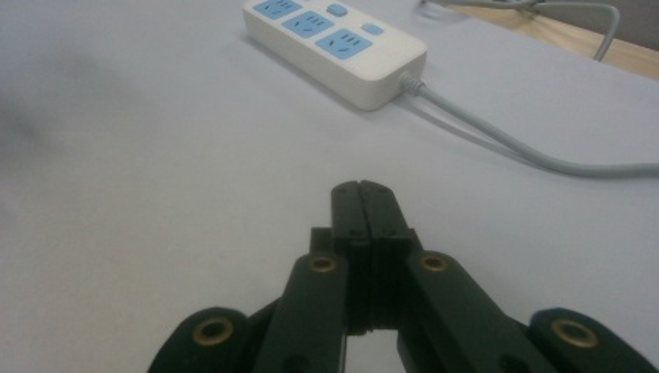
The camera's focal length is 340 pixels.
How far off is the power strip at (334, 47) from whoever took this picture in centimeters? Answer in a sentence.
Its depth is about 26.0 cm.
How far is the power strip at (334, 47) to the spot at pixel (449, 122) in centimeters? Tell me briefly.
roughly 10.4 cm
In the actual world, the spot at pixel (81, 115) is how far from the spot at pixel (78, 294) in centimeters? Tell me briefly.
Close to 15.1 cm.
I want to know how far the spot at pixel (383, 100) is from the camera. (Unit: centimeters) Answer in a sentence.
It's about 25.5 cm away.
